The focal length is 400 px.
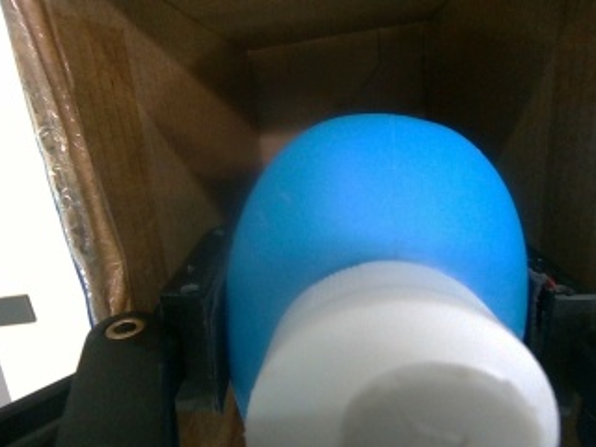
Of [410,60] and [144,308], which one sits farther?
[410,60]

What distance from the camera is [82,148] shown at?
0.07 metres

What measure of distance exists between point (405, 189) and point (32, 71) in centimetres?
6.0

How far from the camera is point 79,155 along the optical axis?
0.07 meters

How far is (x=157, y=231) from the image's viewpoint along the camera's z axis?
3.10 inches

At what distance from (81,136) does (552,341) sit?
8.8cm

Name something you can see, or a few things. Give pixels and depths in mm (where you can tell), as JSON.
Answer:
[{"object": "white cap", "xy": [405, 364]}, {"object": "open cardboard box", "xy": [151, 168], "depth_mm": 78}, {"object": "blue bottle", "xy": [377, 213], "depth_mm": 62}]

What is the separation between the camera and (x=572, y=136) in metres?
0.08

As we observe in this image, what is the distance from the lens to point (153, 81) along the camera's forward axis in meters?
0.08

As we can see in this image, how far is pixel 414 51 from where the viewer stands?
211 millimetres

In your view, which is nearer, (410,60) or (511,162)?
(511,162)

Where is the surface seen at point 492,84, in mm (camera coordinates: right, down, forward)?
(54, -38, 109)

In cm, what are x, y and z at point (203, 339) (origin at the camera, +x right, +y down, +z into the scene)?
(-1.6, 2.0, 6.9)

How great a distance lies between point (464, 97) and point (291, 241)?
11.9cm

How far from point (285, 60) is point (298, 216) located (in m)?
0.18

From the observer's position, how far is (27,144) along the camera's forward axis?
0.26 metres

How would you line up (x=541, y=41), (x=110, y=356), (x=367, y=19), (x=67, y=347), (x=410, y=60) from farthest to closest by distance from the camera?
(x=67, y=347) > (x=410, y=60) > (x=367, y=19) > (x=541, y=41) > (x=110, y=356)

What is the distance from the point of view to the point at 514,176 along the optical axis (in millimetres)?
93
